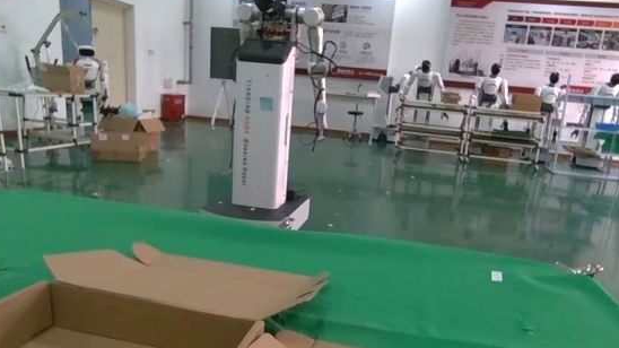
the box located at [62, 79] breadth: 28.5 centimeters
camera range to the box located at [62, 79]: 469.7 centimeters
